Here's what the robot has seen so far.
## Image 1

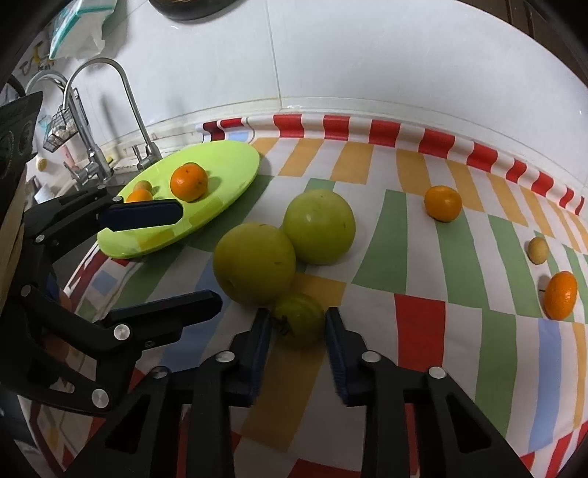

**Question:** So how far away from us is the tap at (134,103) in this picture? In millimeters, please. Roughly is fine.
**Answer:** 234 mm

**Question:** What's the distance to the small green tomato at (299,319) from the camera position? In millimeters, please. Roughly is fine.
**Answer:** 109 mm

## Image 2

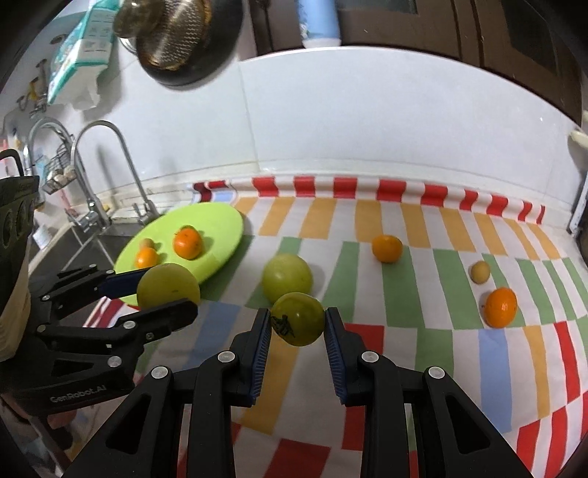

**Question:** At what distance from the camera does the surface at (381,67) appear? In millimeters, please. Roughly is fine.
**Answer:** 219 mm

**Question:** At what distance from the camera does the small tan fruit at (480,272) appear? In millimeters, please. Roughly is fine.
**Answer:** 190 mm

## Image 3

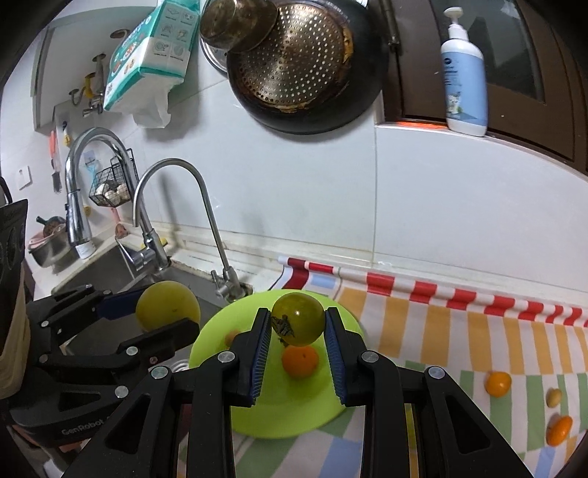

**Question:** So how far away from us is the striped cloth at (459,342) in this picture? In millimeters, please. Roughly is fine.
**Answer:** 230 mm

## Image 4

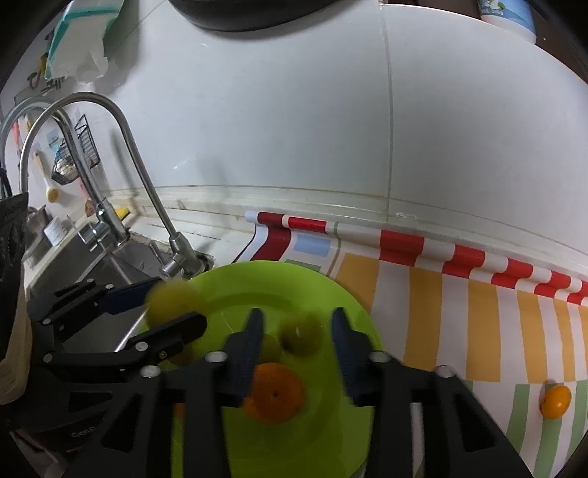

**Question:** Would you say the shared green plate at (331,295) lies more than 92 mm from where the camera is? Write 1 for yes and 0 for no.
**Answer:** 1

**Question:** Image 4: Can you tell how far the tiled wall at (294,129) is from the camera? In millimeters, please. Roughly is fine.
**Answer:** 193 mm

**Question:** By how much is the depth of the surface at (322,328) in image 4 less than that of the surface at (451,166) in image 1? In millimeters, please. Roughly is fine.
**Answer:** 68 mm

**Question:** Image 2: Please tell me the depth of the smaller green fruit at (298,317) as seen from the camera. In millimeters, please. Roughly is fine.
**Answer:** 106 mm

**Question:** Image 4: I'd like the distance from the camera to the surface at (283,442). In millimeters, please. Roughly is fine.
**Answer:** 111 mm

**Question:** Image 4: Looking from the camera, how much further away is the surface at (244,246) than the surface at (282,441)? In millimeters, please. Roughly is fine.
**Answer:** 168 mm

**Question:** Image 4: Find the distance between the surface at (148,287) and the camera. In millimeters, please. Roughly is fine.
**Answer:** 145 mm

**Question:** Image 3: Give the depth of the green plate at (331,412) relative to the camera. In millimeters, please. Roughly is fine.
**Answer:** 179 mm

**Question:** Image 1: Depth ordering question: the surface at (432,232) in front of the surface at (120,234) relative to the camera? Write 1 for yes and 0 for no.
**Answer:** 1

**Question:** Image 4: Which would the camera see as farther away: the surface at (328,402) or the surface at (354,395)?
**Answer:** The surface at (328,402)

